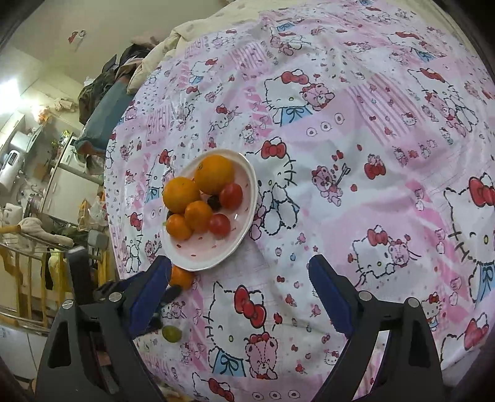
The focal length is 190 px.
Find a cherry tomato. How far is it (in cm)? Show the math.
Position in the image: (231, 196)
Edges: (231, 183), (231, 209)
Apparent size = 209 - 183 = 26 px
Real size ≈ 3.6 cm
Depth = focal length × real size / apparent size = 190 × 3.6 / 26 = 26.3 cm
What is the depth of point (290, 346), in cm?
15.6
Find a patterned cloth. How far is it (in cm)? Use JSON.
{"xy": [359, 116], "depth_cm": 19.3}
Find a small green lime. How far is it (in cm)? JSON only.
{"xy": [170, 332], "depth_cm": 23.7}
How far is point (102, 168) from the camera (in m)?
0.74
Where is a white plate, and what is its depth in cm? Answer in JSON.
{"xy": [201, 251], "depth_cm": 27.9}
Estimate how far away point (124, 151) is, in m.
0.49
